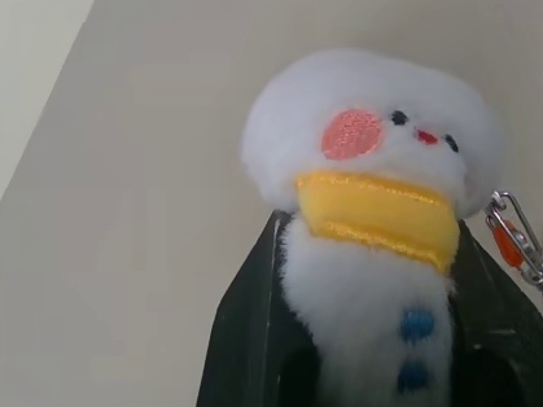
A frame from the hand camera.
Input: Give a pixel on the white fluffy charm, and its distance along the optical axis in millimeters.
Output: (x=372, y=154), 72 mm
